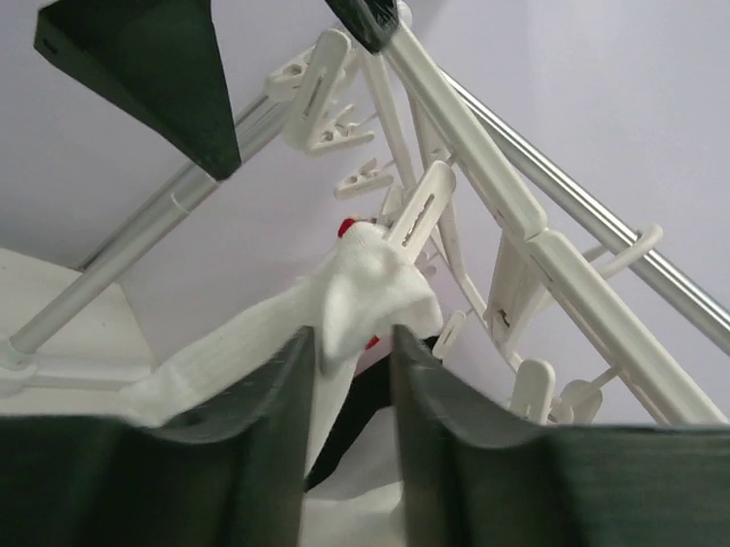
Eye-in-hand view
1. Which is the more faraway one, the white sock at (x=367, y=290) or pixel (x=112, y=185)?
Pixel (x=112, y=185)
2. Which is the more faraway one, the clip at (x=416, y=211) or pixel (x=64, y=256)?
Pixel (x=64, y=256)
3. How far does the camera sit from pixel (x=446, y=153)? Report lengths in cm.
20.2 cm
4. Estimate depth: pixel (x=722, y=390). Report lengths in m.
0.480 m
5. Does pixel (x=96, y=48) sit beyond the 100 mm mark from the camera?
Yes
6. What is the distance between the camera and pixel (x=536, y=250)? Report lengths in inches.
6.2 in
